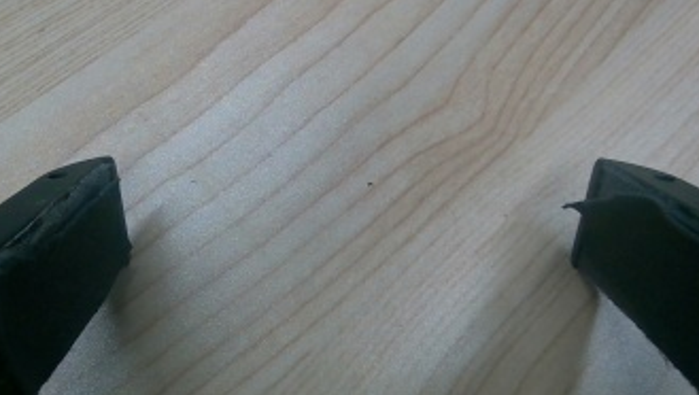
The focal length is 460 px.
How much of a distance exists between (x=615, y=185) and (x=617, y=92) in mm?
47

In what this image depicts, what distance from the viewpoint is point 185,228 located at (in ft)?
0.314

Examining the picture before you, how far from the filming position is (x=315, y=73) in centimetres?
11.2

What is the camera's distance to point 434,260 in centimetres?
9.8

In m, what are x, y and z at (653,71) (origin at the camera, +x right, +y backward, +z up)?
(0.075, -0.119, 0.032)

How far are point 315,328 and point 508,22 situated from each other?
0.299 ft

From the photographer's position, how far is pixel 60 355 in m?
0.064

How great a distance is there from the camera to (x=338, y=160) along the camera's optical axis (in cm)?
10.4

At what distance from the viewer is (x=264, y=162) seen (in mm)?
103

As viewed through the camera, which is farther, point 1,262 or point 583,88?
point 583,88

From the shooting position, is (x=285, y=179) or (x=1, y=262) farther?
(x=285, y=179)

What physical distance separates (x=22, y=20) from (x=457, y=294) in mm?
126

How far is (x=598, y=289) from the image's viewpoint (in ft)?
0.323

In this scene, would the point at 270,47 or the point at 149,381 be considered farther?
the point at 270,47

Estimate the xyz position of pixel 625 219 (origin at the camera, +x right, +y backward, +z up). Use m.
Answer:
(0.044, -0.078, -0.004)

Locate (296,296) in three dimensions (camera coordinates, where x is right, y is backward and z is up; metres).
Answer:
(-0.011, -0.093, -0.020)

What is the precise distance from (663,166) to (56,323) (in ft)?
0.410

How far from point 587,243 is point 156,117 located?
0.094 m

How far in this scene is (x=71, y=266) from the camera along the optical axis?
66 millimetres

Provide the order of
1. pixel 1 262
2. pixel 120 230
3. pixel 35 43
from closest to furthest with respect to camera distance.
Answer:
pixel 1 262 < pixel 120 230 < pixel 35 43

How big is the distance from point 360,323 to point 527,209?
0.146ft

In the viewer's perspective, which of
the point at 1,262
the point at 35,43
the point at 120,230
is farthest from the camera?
the point at 35,43

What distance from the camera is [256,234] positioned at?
0.317 feet
